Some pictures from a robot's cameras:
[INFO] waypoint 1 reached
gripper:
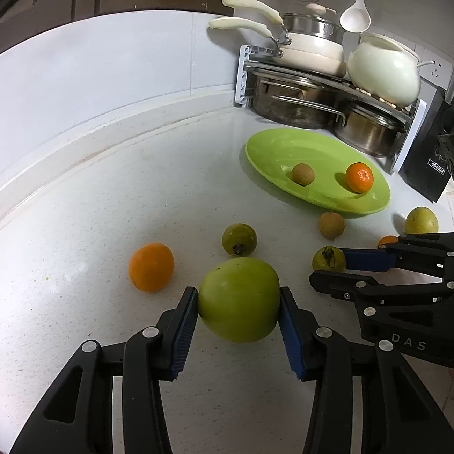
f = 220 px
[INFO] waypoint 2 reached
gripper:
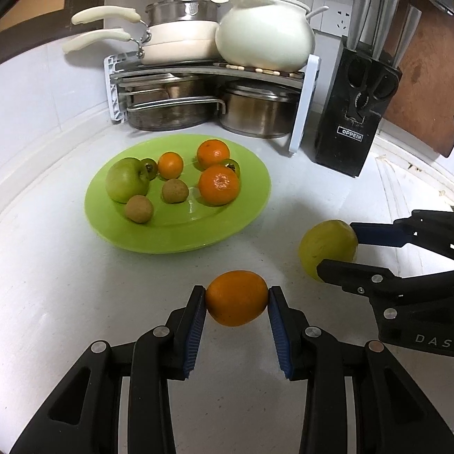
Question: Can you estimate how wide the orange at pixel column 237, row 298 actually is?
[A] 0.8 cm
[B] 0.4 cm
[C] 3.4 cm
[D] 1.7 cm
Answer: [C]

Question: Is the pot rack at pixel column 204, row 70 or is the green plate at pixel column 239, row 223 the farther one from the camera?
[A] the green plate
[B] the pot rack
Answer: [B]

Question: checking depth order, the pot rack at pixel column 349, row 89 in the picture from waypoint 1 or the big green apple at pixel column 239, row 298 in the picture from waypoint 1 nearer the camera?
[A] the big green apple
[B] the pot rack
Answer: [A]

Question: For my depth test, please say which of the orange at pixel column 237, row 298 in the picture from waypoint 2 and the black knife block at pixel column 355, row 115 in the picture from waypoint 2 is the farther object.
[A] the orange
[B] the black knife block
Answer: [B]

